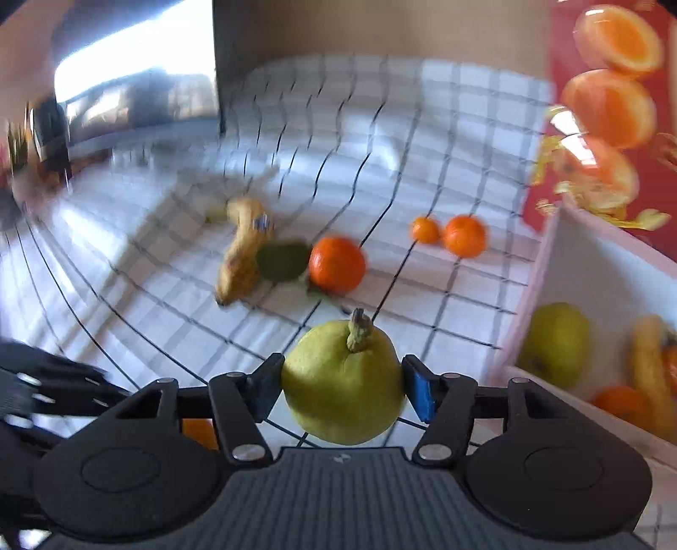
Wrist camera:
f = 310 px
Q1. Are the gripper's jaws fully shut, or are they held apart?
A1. The jaws are held partly open, with a round fruit between them.

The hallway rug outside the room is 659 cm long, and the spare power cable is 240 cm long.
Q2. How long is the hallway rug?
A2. The hallway rug is 659 cm long.

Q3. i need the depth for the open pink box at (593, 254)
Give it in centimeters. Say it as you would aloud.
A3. Twenty-three centimetres

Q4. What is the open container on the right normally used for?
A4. It is normally used for holding or carrying things.

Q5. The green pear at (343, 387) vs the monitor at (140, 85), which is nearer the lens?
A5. The green pear

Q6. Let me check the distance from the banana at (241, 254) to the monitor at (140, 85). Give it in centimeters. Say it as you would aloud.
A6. Forty centimetres

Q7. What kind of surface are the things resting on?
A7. A white cloth with dark grid lines

